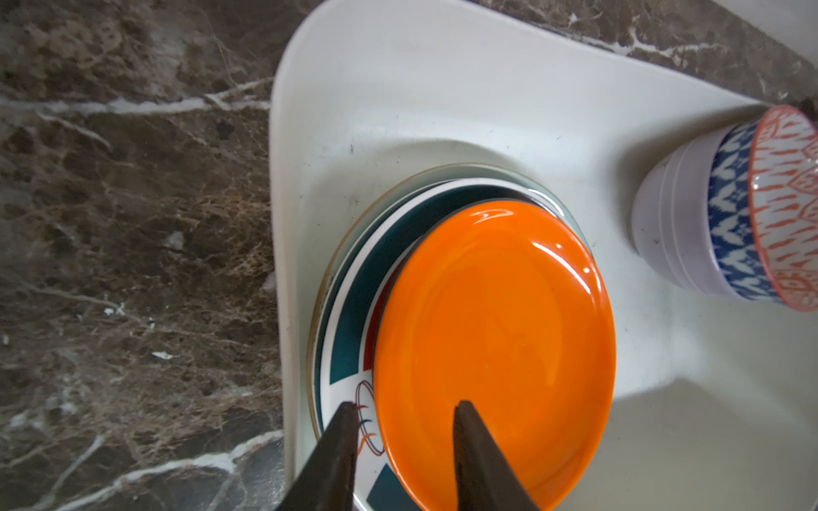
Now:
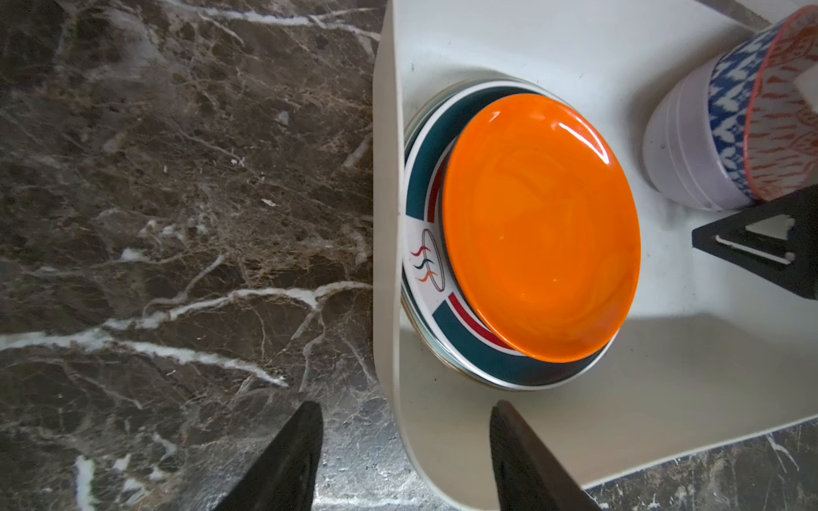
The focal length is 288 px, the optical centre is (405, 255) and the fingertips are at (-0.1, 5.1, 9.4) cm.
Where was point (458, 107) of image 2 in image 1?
[407, 219]
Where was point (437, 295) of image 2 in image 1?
[375, 462]
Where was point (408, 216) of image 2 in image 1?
[335, 382]
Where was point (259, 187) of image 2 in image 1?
[148, 338]
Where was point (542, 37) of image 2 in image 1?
[512, 108]
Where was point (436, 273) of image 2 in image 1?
[376, 434]
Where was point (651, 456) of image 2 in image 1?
out of view
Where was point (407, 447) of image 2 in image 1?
out of view
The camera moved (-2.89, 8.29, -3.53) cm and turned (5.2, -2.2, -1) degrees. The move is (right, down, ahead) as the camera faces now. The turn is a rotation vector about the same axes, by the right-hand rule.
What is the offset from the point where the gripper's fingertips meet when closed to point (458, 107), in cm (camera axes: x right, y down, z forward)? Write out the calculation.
Match in image 1: (407, 219)
Lens distortion: small
Corrected for the turn = (407, 219) rotated by (-5.2, 2.2, 1) degrees = (418, 245)
Disparity in y = 245 − 107 = 138 px
Pixels from centre = 245 − 255 = -10 px
Depth = (focal length × move down − pixels from centre × move ahead) ÷ disparity = (288 × 8.29 − (-10) × (-3.53)) ÷ 138 = (2387.52 − 35.3) ÷ 138 = 2352.22 ÷ 138 = 17.0 cm
Right of the camera ≈ 3.1 cm
Down from the camera ≈ -8.2 cm
From the fingertips = (right, down, depth) − fingertips = (3.1, -8.2, 17.0) − (-0.1, 5.1, 9.4) = (3.2, -13.3, 7.6) cm
Between the fingers? no
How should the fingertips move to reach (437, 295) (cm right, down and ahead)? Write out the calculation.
Match in image 1: (375, 462)
Lens distortion: small
Corrected for the turn = (375, 462) rotated by (-5.2, 2.2, 1) degrees = (380, 503)
Disparity in y = 503 − 295 = 208 px
Pixels from centre = 503 − 255 = 248 px
Depth = (focal length × move down − pixels from centre × move ahead) ÷ disparity = (288 × 8.29 − 248 × (-3.53)) ÷ 208 = (2387.52 − (-875.44)) ÷ 208 = 3262.96 ÷ 208 = 15.7 cm
Right of the camera = (x − centre x) × depth ÷ focal length = (437 − 405) × 15.7 ÷ 288 = 1.7 cm
Down from the camera = (y − centre y) × depth ÷ focal length = (295 − 255) × 15.7 ÷ 288 = 2.2 cm
From the fingertips = (right, down, depth) − fingertips = (1.7, 2.2, 15.7) − (-0.1, 5.1, 9.4) = (1.8, -2.9, 6.3) cm
Between the fingers? no
